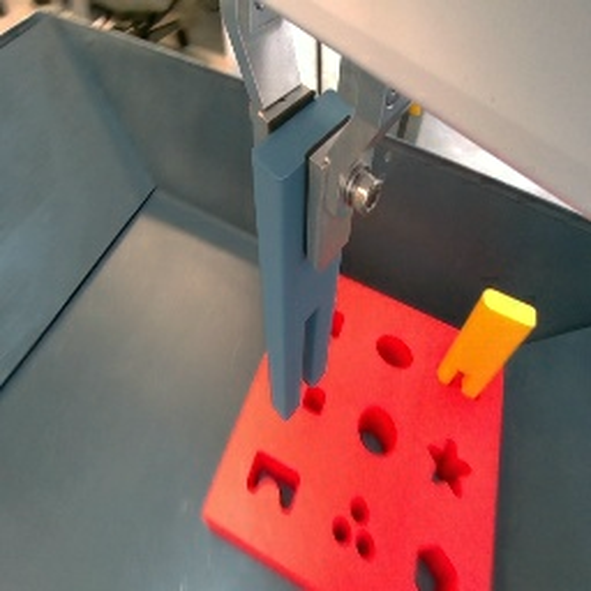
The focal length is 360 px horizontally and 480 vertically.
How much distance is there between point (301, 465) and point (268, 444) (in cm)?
3.2

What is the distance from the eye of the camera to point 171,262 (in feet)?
1.57

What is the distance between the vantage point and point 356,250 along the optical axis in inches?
17.53

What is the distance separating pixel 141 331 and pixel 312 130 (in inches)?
14.45

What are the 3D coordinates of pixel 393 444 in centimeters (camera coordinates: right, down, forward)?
(9.9, 10.5, 33.8)

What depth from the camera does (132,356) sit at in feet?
1.36

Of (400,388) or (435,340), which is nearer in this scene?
(400,388)

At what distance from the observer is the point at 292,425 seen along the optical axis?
335 mm

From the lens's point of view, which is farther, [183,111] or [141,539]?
[183,111]

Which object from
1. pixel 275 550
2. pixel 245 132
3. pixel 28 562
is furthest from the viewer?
pixel 245 132

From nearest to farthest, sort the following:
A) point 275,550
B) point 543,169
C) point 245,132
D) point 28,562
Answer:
1. point 543,169
2. point 275,550
3. point 28,562
4. point 245,132

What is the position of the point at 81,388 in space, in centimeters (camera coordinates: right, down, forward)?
(-22.9, 7.8, 39.6)

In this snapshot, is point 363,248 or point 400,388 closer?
point 400,388

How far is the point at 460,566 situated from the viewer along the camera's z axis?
0.29 metres

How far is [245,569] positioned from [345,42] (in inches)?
13.44

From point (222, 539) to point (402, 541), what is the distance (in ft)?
0.53

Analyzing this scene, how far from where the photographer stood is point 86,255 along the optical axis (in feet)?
1.51

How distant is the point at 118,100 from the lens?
47.9cm

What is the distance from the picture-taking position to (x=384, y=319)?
389 mm

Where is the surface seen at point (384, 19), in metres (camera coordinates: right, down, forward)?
(0.019, -0.042, 0.072)

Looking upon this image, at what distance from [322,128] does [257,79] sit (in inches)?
0.97

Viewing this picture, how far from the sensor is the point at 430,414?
13.53 inches

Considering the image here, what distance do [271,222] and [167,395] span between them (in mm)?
315
